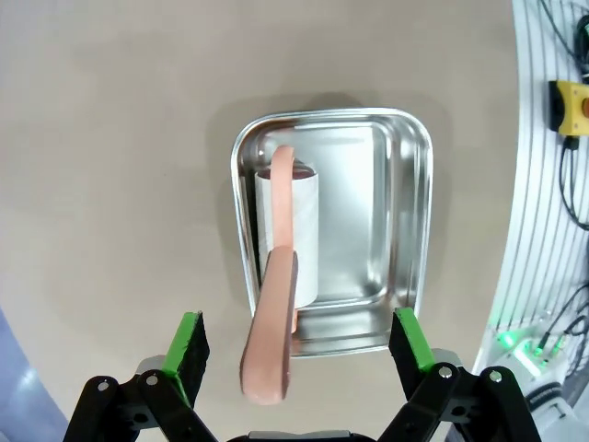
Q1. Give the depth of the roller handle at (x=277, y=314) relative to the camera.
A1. 0.139 metres

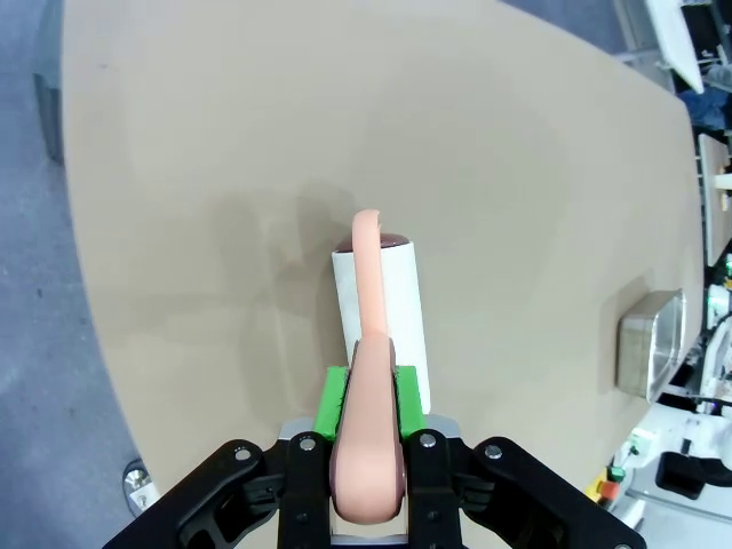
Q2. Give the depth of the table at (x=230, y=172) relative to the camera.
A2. 0.207 metres

